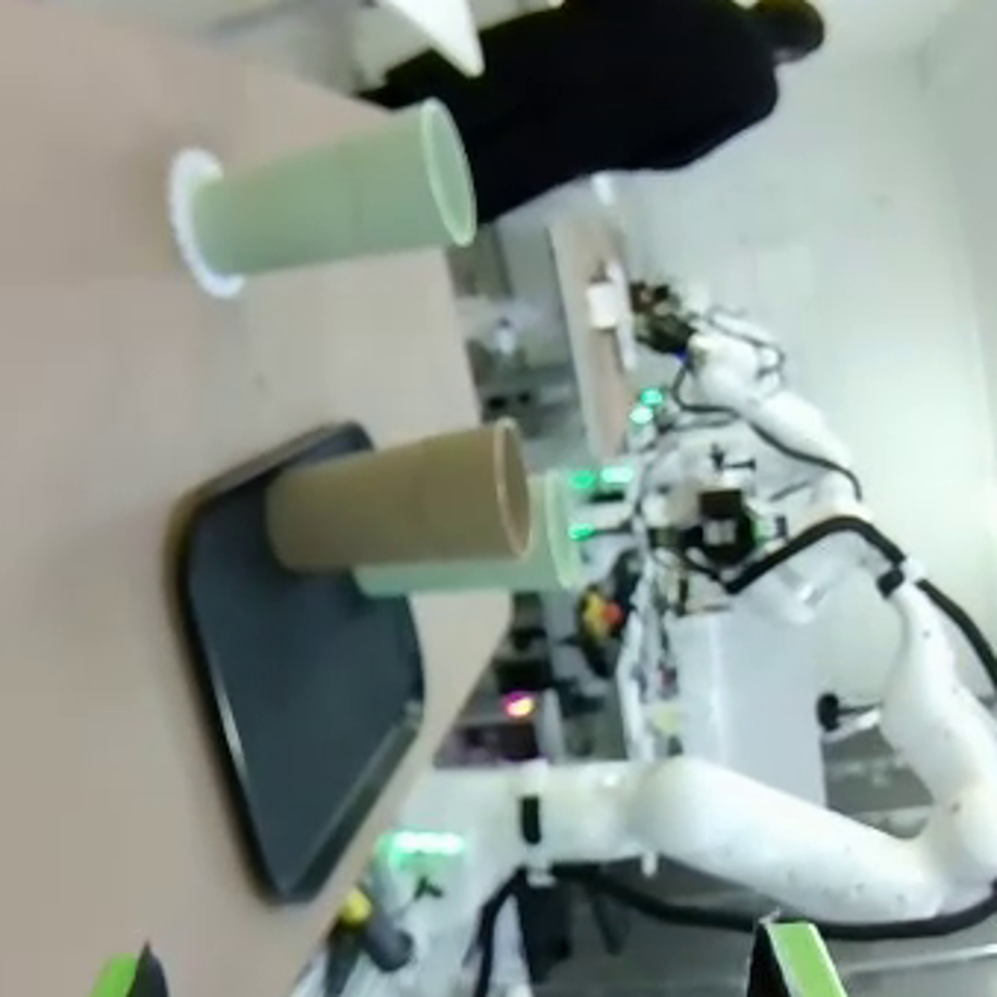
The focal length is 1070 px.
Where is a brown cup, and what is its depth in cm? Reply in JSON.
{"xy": [451, 495], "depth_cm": 63.0}
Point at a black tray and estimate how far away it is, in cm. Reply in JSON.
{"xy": [307, 666], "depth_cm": 72.2}
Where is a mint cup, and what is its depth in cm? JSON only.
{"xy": [374, 192], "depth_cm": 58.8}
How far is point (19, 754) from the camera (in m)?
0.443
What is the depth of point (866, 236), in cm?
485.7
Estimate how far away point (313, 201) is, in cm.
60.5
